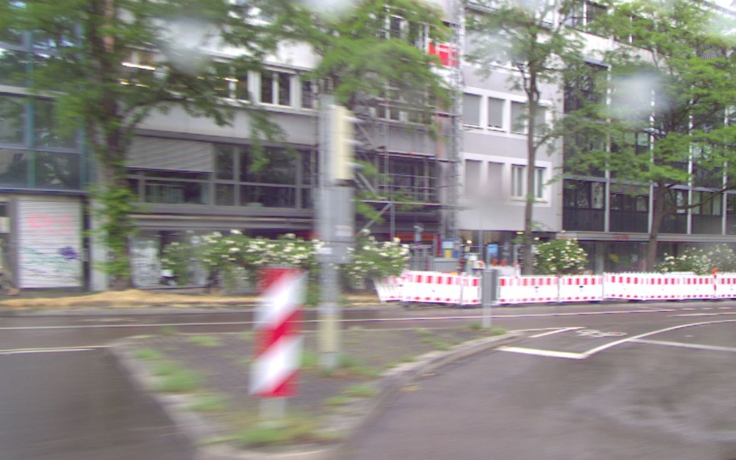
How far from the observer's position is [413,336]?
10634 millimetres

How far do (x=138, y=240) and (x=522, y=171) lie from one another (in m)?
19.3

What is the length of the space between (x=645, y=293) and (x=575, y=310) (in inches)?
154

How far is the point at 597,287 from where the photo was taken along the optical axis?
79.4 feet

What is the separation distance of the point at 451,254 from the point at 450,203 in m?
3.09

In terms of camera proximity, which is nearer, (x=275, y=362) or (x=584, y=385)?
(x=275, y=362)

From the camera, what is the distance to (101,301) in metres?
16.5

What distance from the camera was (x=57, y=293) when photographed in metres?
19.4

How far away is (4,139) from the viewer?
20.1m

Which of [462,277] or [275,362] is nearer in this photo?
[275,362]

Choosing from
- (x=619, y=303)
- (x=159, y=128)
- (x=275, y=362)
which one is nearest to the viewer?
(x=275, y=362)

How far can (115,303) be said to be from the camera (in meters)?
16.6

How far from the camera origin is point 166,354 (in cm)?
802

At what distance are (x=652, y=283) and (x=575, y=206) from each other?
30.3 feet

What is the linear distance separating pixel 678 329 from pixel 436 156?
15.7 metres

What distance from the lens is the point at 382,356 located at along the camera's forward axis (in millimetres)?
8308

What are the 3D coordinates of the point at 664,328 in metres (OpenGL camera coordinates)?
(6.89, -2.20, -14.12)

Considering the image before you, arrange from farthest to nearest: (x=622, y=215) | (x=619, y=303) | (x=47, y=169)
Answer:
1. (x=622, y=215)
2. (x=619, y=303)
3. (x=47, y=169)

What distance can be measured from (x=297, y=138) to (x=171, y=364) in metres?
19.4

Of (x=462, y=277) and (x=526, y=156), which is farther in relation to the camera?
(x=526, y=156)

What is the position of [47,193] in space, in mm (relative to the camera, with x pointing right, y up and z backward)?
(-10812, 1160, -20853)

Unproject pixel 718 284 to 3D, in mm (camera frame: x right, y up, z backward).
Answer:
(15833, -2381, -27458)

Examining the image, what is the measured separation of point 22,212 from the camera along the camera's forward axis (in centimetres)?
2048
